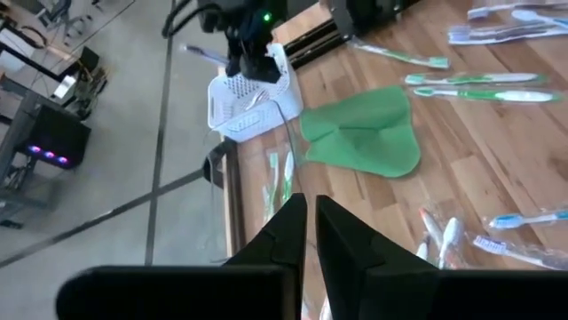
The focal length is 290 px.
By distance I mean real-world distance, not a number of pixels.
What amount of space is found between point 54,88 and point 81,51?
2.266 feet

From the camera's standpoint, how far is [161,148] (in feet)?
7.84

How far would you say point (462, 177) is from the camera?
15.71 inches

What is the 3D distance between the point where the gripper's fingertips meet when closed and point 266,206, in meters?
0.43

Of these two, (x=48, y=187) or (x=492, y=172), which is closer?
(x=492, y=172)

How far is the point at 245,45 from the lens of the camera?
39.8 centimetres

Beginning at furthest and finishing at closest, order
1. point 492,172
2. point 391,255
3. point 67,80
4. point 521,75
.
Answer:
point 67,80 → point 521,75 → point 492,172 → point 391,255

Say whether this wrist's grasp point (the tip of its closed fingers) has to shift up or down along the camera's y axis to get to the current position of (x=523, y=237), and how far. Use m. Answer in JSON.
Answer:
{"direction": "down", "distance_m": 0.070}

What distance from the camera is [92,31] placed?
4.50 m

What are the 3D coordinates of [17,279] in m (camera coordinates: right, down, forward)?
(-2.421, 1.054, 2.570)

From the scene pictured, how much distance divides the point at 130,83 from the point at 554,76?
3.65 meters

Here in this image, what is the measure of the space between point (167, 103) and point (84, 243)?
1.36 m

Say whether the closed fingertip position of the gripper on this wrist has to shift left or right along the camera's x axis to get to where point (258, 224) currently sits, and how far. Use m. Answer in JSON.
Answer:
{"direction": "left", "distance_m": 0.060}

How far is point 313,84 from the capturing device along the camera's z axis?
0.62 metres

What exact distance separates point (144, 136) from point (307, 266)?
254.5cm

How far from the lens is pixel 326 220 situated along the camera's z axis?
0.08 metres

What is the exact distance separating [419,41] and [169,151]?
2129 mm

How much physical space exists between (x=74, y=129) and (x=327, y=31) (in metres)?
3.31

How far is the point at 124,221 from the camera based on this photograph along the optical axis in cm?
219.4

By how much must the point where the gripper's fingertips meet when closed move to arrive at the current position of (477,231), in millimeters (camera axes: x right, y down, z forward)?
(233, 69, 253)

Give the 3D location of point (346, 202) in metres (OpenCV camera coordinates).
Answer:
(0.099, 0.065, 0.469)

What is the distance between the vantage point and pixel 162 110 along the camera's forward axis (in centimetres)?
263.3

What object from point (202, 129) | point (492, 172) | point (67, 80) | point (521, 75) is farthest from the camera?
point (67, 80)

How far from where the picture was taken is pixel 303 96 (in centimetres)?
61.7

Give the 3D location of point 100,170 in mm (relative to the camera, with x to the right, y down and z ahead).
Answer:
(-1763, 74, 2717)

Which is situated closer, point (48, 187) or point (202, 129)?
point (202, 129)

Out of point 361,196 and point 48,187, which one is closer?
point 361,196
